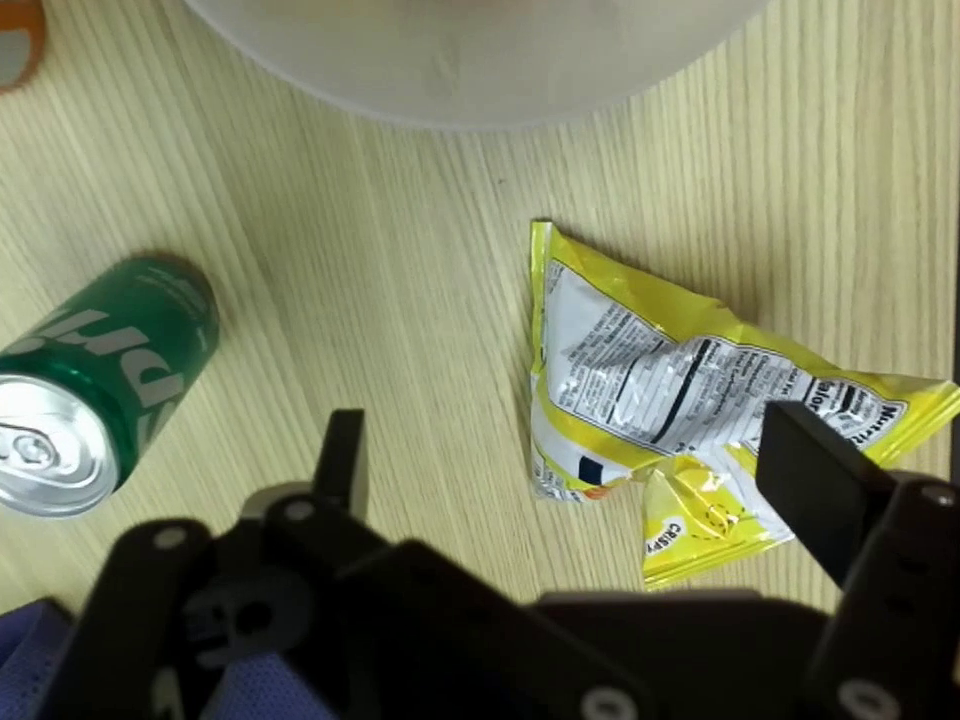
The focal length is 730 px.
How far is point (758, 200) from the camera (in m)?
0.280
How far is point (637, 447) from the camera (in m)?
0.266
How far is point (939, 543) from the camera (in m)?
0.102
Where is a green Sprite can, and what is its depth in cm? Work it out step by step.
Position in the image: (89, 369)
Edges: (43, 320), (145, 452)
Size in the image = √((145 - 43)² + (452 - 320)²) = 167 px
Actual size ≈ 5.6 cm
Depth = focal length · actual size / size in the image = 730 · 5.6 / 167 = 24.5 cm
